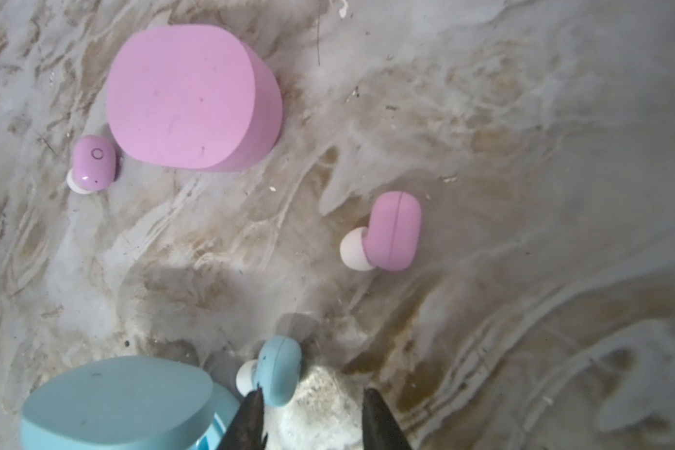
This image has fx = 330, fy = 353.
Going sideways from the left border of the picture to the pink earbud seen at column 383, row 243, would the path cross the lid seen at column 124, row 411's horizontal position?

Yes

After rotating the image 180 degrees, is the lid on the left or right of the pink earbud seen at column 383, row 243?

Right

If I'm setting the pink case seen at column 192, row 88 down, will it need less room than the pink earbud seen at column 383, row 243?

No

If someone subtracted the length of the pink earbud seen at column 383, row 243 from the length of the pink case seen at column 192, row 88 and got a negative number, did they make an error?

Yes

